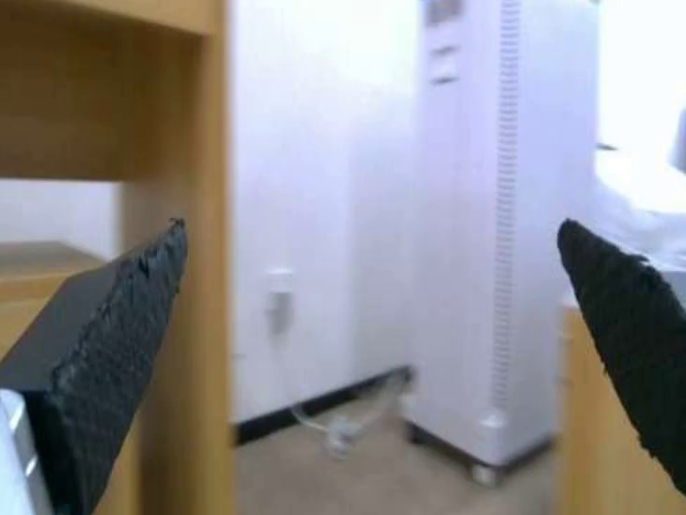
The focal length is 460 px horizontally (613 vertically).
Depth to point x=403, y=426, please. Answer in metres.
Around 1.43 metres
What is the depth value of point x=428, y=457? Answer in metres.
Around 1.27 metres
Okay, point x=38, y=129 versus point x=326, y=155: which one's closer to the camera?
Point x=38, y=129
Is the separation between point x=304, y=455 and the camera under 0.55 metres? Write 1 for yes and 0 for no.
0
